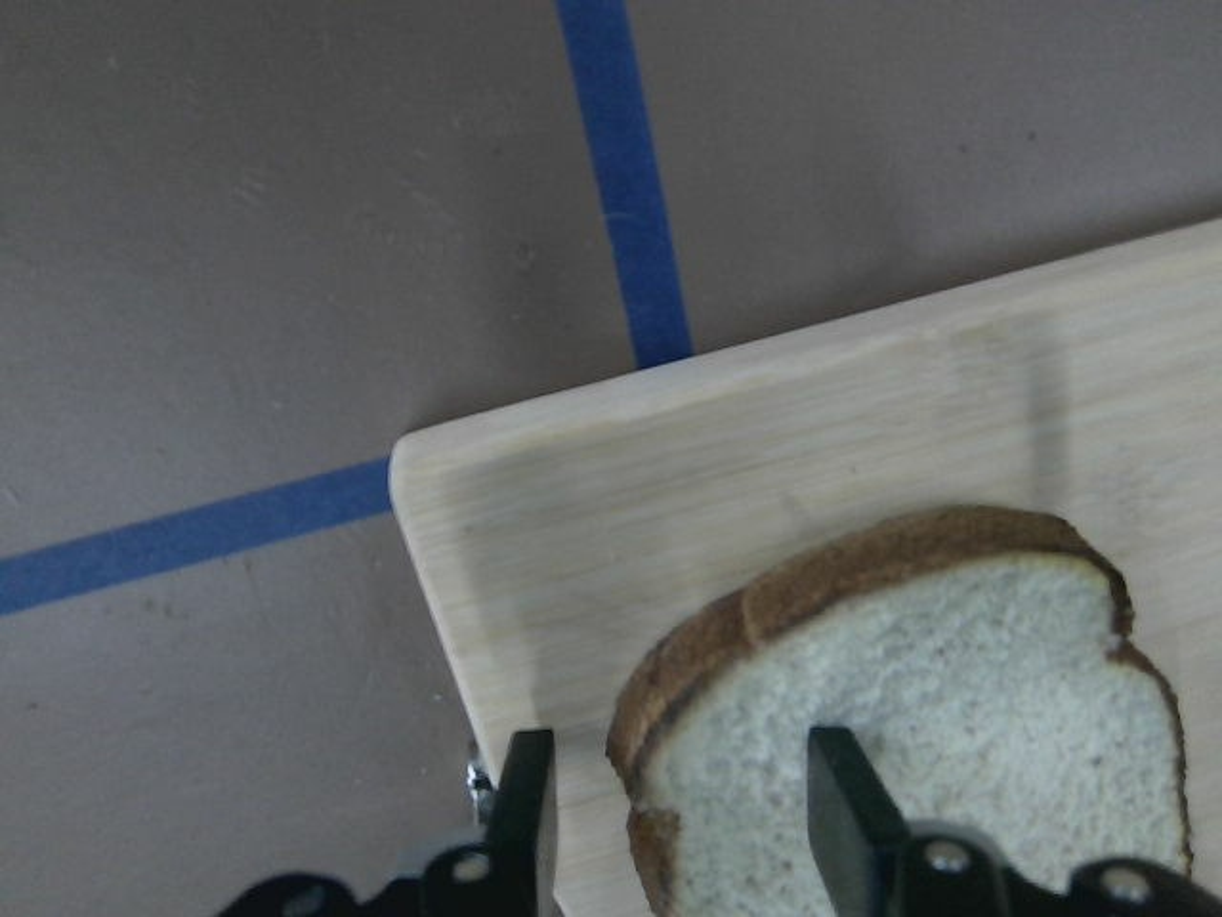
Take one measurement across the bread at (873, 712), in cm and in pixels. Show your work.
Real size ~ 9.8 cm
Endpoints: (608, 743), (1162, 680)
Size in the image = sqrt((1162 - 608)**2 + (743 - 680)**2) = 558 px
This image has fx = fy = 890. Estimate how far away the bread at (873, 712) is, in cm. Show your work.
Depth = focal length * real size / size in the image = 890 * 9.8 / 558 = 15.6 cm
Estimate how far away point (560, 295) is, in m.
0.143
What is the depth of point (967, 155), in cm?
14.4
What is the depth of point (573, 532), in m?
0.143
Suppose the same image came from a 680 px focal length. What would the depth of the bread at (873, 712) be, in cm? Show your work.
Depth = focal length * real size / size in the image = 680 * 9.8 / 558 = 11.9 cm
